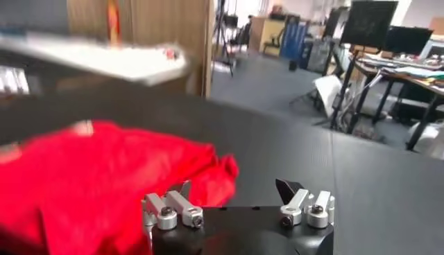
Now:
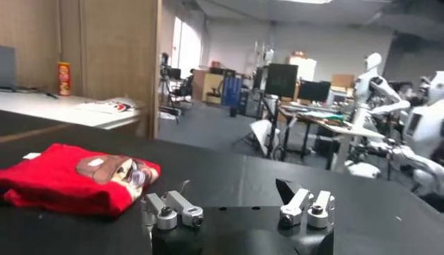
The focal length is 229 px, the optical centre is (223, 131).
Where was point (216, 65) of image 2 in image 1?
[277, 9]
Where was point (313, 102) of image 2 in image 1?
[402, 55]
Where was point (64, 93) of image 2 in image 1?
[113, 38]
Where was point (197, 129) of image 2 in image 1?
[252, 84]
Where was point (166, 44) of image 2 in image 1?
out of view
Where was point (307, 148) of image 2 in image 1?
[383, 113]
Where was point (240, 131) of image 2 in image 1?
[300, 88]
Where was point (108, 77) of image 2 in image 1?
[158, 21]
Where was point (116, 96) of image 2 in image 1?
[167, 43]
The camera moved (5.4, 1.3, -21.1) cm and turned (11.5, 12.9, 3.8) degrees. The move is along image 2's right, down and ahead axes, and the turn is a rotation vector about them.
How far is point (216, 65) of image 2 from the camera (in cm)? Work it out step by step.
In image 1: (277, 9)
Lens distortion: small
With the camera's turn undone = (277, 9) rotated by (-11.5, -12.9, -3.8) degrees = (216, 64)
Disparity in y = 64 - 65 = -1 px, too small to triangulate
Estimated depth ≈ 654.6 cm
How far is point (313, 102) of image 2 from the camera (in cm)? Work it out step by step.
In image 1: (402, 55)
Lens distortion: small
With the camera's turn undone = (402, 55) rotated by (-11.5, -12.9, -3.8) degrees = (322, 102)
Disparity in x = 322 - 313 = 9 px, too small to triangulate
Estimated depth ≈ 393.3 cm
